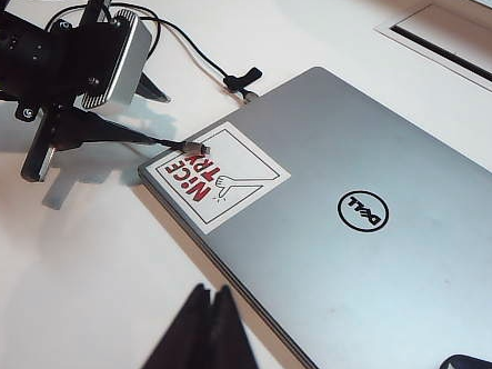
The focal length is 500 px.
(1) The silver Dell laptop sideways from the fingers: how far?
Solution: 9.6cm right to line up with the silver Dell laptop.
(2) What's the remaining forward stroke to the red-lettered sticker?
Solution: Roughly 26.5cm.
